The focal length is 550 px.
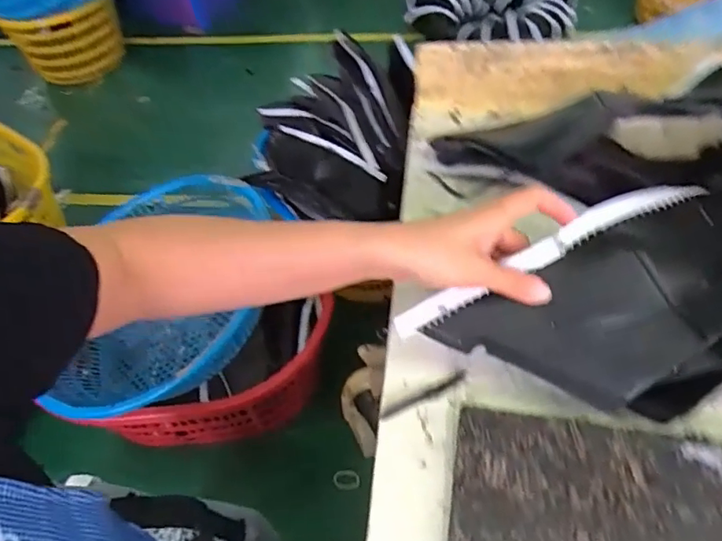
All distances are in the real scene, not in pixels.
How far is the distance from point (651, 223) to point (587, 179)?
0.362 feet

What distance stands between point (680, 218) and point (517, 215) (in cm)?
13.0

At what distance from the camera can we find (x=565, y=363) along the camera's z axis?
0.400 metres

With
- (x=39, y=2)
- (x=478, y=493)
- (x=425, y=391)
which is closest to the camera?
(x=478, y=493)

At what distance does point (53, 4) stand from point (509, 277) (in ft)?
6.965

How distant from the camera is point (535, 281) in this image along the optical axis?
0.410m

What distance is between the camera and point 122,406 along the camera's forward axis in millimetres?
881

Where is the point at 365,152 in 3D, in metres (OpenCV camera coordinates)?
(0.009, -0.251, 1.169)

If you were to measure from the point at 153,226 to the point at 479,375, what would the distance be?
0.899 feet

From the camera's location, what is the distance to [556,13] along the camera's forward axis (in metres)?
2.071

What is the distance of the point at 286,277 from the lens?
403 millimetres

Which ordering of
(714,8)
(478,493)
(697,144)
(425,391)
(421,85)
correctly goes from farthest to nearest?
1. (714,8)
2. (421,85)
3. (697,144)
4. (425,391)
5. (478,493)

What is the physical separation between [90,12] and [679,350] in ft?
7.014

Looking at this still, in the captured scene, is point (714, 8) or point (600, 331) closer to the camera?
point (600, 331)

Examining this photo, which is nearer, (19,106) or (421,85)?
(421,85)

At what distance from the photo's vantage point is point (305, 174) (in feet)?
3.993

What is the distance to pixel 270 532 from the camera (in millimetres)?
652

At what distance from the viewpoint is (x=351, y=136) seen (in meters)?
1.214

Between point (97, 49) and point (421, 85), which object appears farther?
point (97, 49)

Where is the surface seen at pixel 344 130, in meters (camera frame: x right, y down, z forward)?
(-0.036, -0.310, 1.218)

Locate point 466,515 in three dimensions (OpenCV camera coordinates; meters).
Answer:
(0.070, 0.162, 0.366)

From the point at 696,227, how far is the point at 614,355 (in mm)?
124

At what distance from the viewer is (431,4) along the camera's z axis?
223.6cm
